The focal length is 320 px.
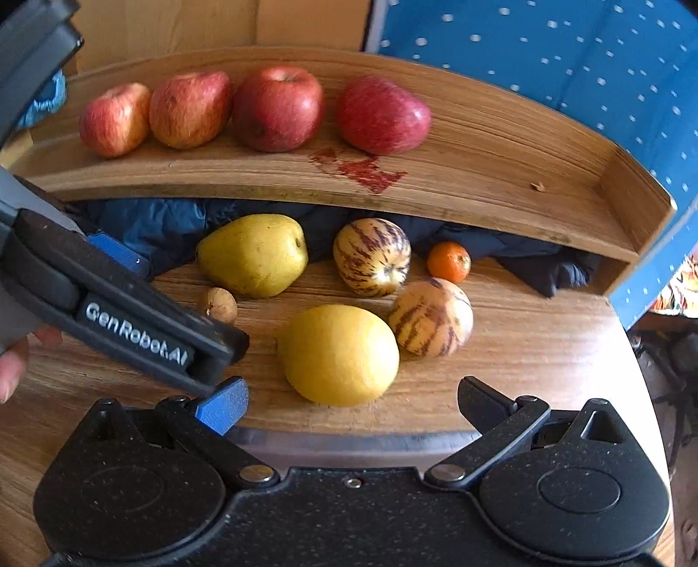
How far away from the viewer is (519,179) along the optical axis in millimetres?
248

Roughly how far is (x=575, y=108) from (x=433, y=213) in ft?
0.731

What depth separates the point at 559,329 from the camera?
24.0 cm

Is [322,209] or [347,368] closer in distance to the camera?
[347,368]

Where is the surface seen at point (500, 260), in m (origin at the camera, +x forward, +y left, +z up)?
(0.274, -0.134, 0.037)

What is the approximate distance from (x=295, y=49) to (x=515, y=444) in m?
0.280

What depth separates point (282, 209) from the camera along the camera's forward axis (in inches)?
8.30

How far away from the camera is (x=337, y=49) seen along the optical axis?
20.6cm

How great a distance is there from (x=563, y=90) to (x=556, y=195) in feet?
0.374

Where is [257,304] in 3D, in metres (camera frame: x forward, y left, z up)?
(0.213, 0.064, -0.002)

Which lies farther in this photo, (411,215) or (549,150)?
(549,150)

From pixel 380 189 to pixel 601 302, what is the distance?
0.876ft

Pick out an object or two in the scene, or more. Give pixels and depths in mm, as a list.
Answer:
- small nut [221, 305]: 182 mm
- lemon [339, 353]: 150 mm
- pear [255, 255]: 181 mm
- raised shelf [480, 175]: 236 mm
- tangerine [448, 262]: 233 mm
- table [545, 358]: 219 mm

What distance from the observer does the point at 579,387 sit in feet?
0.676

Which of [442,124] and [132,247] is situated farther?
[442,124]

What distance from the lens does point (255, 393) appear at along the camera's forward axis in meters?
0.176

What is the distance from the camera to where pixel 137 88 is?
16.8cm

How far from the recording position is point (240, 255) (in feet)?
0.592
